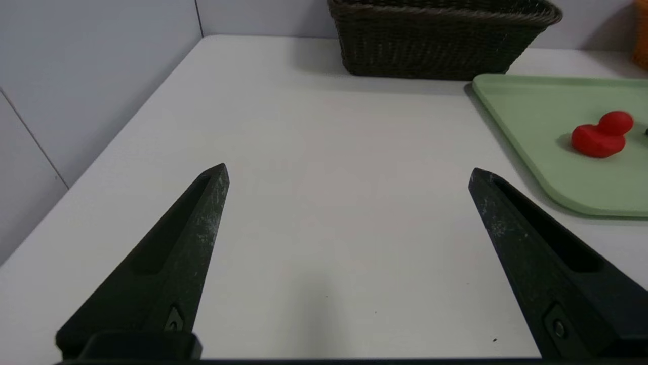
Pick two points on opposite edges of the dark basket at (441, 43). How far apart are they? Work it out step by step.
Real span ≈ 24.8 cm
Edge pixels: (338, 40), (533, 40)
Span in pixels = 533 − 338 = 195 px
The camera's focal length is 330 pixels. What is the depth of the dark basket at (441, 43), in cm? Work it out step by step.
Depth = focal length × real span / span in pixels = 330 × 24.8 / 195 = 42.0 cm
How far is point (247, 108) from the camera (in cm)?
39.8
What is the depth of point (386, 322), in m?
0.204
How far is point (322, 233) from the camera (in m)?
0.256
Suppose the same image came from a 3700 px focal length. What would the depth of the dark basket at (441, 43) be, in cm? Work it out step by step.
Depth = focal length × real span / span in pixels = 3700 × 24.8 / 195 = 470.6 cm
